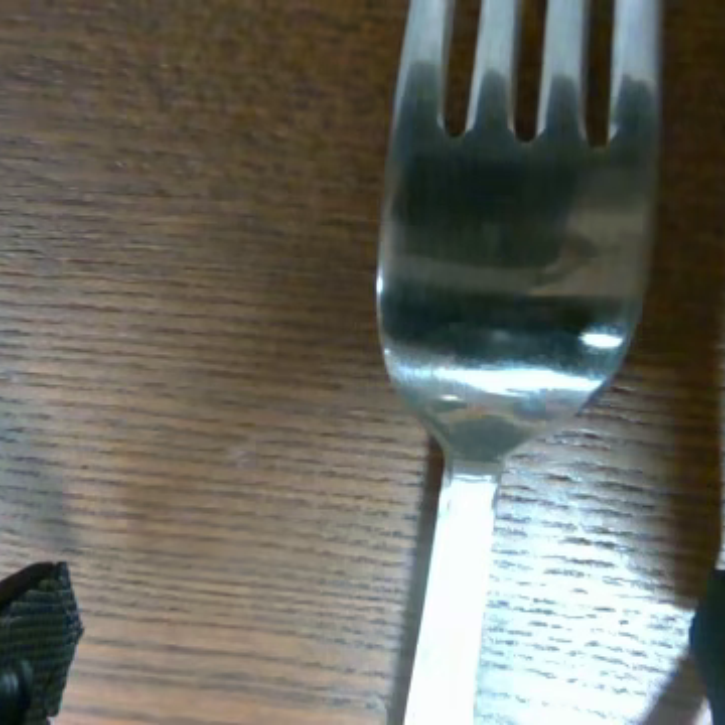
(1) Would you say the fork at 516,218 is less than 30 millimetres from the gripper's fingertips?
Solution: No.
